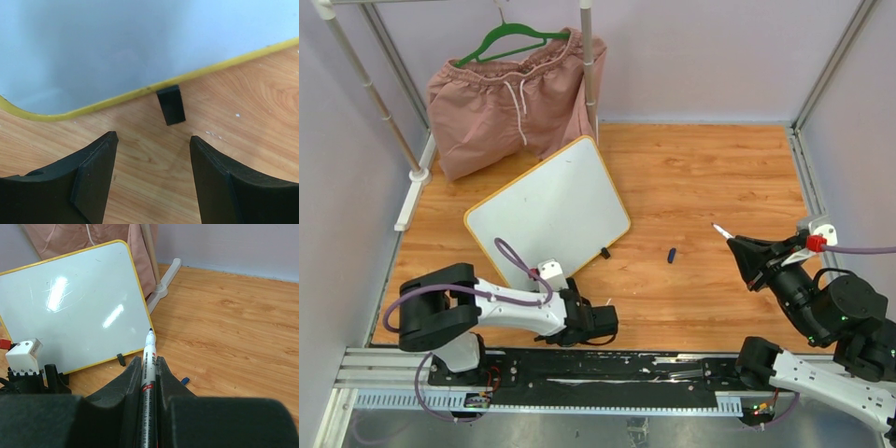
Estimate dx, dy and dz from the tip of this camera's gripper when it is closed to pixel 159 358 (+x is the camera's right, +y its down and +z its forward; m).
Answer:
(0.007, -0.003, -0.012)

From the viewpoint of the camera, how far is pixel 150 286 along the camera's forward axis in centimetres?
61.4

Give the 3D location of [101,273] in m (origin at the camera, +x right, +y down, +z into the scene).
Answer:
(-0.112, -0.148, 0.477)

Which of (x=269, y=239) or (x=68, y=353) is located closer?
(x=68, y=353)

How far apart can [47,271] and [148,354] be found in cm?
43.2

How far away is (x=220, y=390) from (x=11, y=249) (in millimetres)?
889

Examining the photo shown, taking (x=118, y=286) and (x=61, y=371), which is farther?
(x=61, y=371)

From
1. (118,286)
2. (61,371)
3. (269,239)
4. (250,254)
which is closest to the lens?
(118,286)

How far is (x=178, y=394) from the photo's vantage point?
80 mm

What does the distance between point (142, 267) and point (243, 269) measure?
375mm

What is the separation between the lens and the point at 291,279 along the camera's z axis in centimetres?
63.8

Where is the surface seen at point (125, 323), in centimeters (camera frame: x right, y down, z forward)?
(-5.8, -3.2, 50.7)

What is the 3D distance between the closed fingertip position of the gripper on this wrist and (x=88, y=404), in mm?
108

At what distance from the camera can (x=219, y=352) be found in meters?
0.513

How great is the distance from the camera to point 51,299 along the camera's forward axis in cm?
48.4

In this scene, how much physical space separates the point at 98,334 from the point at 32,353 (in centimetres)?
15.2

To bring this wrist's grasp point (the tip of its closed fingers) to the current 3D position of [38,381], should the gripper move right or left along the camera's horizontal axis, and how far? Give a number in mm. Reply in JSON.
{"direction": "left", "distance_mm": 226}

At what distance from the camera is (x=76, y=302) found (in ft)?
1.598

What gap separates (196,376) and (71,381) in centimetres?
33.2

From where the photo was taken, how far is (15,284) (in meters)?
0.477

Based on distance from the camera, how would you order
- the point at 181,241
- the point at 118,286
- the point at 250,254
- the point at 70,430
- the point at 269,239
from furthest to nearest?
the point at 181,241
the point at 250,254
the point at 269,239
the point at 118,286
the point at 70,430

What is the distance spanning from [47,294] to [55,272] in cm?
5.4

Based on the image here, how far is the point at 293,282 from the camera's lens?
61.6cm

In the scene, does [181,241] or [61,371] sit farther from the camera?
[181,241]

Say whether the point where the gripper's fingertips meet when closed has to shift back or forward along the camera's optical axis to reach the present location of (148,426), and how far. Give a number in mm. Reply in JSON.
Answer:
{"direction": "back", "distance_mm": 58}

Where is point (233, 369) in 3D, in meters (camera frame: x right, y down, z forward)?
(0.204, 0.080, 0.477)

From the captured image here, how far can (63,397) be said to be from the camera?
0.036 meters
